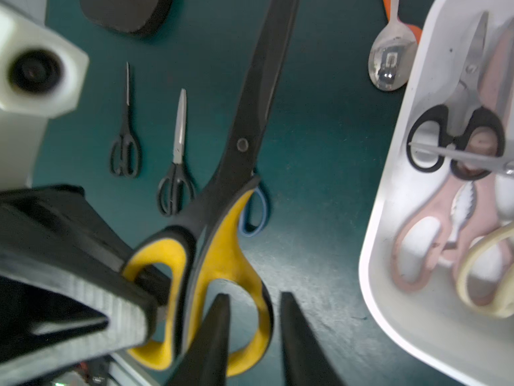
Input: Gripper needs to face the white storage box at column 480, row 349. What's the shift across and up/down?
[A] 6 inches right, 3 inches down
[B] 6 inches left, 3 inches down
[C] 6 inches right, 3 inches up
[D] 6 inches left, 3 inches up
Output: A
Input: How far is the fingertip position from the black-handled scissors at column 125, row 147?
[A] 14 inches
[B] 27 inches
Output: A
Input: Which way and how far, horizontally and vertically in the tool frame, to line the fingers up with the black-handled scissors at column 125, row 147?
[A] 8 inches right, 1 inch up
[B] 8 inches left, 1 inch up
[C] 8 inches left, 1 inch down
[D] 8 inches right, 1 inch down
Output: C
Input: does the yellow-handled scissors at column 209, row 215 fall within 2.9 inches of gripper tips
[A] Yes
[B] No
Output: A
